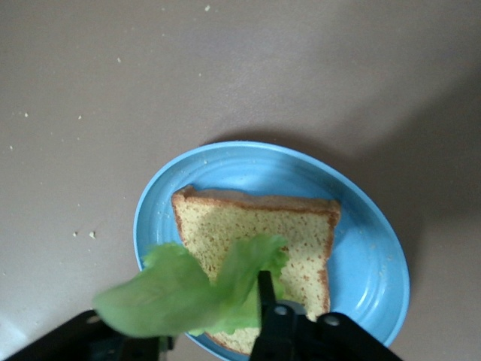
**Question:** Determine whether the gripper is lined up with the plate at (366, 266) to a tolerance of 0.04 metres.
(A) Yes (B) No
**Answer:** B

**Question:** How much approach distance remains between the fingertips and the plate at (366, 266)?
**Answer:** 2.3 centimetres.

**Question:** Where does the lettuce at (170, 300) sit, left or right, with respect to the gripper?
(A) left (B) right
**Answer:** A

